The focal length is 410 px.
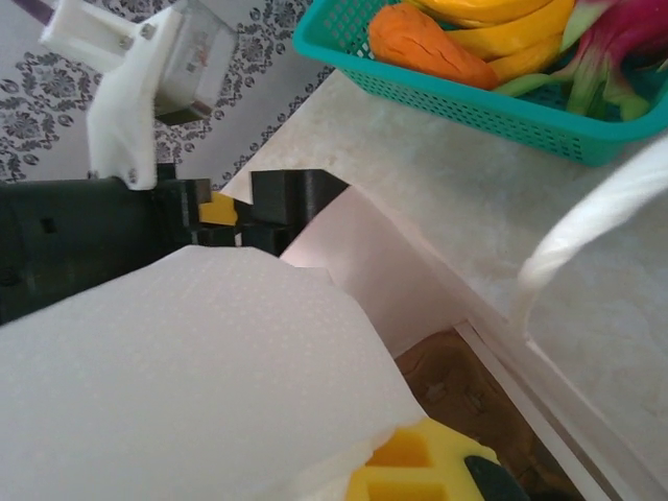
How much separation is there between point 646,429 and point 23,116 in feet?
2.01

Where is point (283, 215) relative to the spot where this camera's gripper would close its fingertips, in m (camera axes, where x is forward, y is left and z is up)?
(0.058, 0.019, 0.050)

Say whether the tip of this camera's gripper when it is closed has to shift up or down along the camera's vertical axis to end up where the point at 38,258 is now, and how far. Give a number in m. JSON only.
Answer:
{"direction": "up", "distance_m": 0.034}

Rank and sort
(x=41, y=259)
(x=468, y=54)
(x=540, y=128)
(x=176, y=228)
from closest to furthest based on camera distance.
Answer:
(x=41, y=259) < (x=176, y=228) < (x=540, y=128) < (x=468, y=54)

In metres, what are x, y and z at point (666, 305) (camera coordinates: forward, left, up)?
(0.295, -0.242, -0.037)

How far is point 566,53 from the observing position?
0.37m

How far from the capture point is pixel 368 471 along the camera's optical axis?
0.06m

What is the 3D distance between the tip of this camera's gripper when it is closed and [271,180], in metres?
0.09

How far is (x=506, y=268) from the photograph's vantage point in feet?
1.16

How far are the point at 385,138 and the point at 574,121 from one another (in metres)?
0.23

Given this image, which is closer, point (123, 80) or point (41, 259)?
point (41, 259)

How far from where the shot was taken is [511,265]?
354mm

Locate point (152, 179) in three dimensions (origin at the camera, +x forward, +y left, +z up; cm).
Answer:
(15.6, 6.9, 2.9)

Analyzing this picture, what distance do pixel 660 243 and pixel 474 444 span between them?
0.33 metres

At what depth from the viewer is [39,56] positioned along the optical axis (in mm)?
398

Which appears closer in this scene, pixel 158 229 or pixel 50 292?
pixel 50 292

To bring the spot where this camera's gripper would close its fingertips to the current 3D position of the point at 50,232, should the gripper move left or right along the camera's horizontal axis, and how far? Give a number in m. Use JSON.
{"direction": "left", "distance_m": 0.095}

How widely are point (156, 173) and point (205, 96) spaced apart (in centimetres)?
3.7

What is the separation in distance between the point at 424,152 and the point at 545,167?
11.9cm

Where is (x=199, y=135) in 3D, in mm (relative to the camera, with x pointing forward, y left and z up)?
(551, 181, 161)

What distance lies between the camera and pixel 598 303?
315 mm

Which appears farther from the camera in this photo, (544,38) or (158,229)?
(544,38)

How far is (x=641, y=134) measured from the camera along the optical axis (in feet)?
0.80

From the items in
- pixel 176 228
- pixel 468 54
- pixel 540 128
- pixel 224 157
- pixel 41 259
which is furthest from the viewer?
pixel 224 157

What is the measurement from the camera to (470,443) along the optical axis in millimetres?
67

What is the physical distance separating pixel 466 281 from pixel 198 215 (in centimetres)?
27.7

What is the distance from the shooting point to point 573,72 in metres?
0.33
